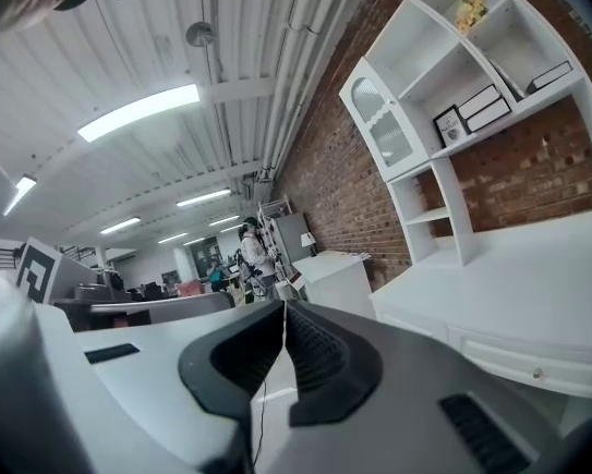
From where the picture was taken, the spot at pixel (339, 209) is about 1.93 metres away.
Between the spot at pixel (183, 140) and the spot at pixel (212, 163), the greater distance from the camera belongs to the spot at pixel (212, 163).
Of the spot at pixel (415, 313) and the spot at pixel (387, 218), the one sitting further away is the spot at pixel (387, 218).
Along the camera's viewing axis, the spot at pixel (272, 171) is 3.18 metres out.
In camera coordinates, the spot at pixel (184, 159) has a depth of 2.25 metres.
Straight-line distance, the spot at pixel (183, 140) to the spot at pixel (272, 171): 1.76 metres.
